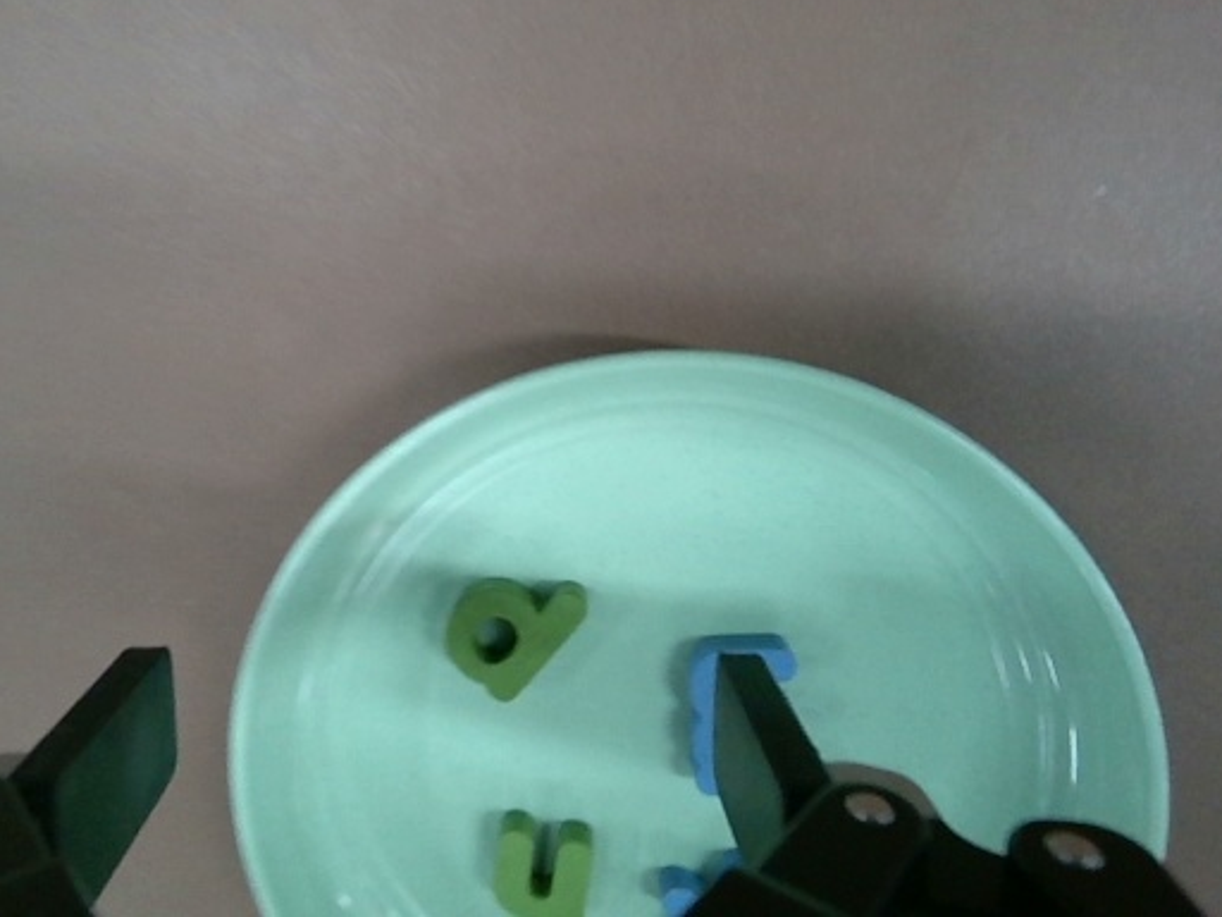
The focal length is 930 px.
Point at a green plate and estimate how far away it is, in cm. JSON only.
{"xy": [719, 493], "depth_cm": 21.3}
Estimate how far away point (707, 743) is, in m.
0.215
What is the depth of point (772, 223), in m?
0.208
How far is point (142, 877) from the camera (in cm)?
24.8
